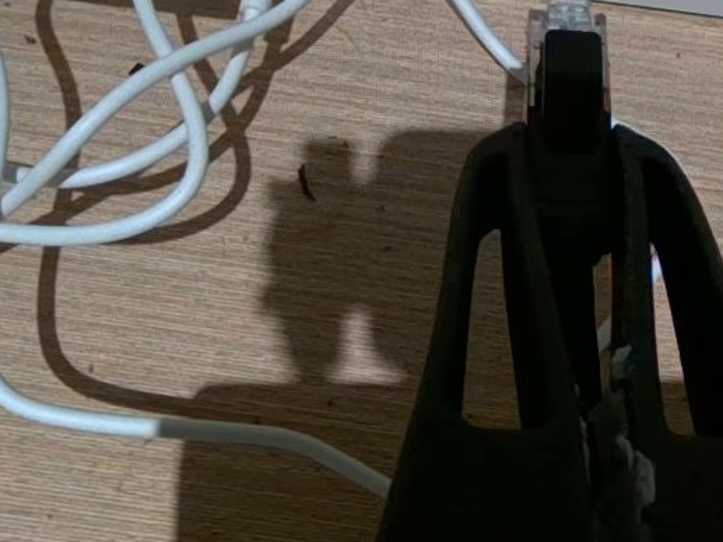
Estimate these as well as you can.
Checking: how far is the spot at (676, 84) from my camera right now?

189mm

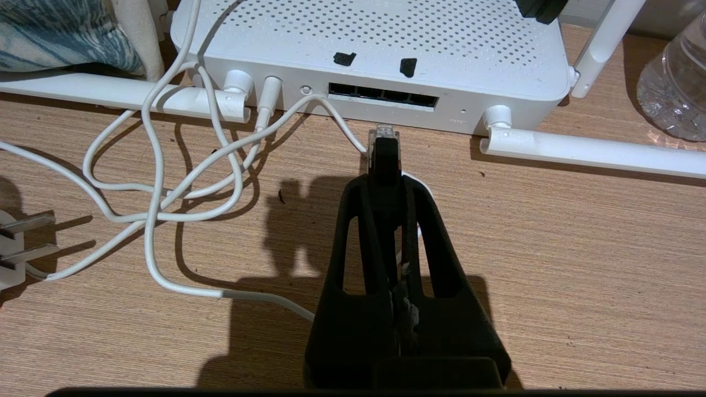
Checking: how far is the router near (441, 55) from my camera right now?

170mm

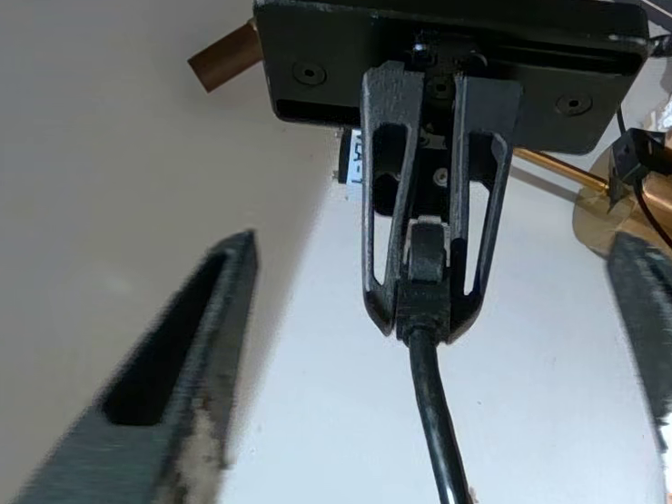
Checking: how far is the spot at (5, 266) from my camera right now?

409mm

